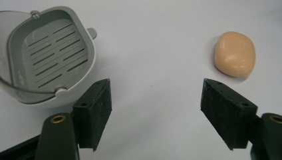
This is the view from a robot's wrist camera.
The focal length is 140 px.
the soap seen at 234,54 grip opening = 2.2 in
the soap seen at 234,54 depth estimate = 8.0 in
